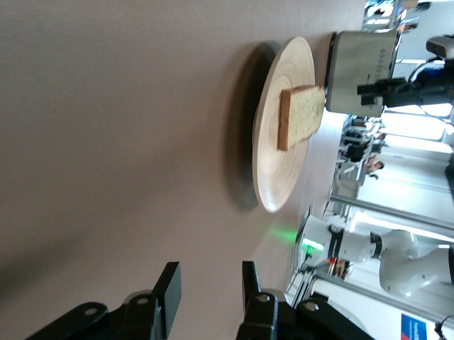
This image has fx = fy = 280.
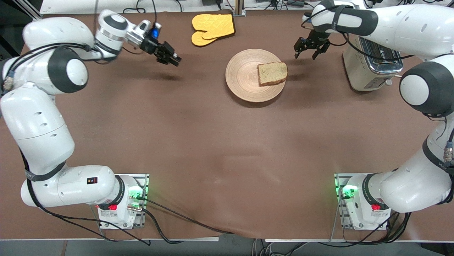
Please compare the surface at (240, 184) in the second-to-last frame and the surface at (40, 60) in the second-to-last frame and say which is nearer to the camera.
the surface at (40, 60) in the second-to-last frame
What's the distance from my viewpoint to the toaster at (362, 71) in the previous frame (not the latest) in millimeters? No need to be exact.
approximately 797 mm
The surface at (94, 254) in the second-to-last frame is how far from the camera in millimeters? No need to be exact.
approximately 226 mm
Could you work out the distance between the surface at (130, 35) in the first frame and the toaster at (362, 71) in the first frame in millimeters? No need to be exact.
approximately 771 mm
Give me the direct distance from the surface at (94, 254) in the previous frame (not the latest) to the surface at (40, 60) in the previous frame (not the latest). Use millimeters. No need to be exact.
approximately 149 mm
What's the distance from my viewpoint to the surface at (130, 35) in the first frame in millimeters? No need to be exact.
approximately 212 mm
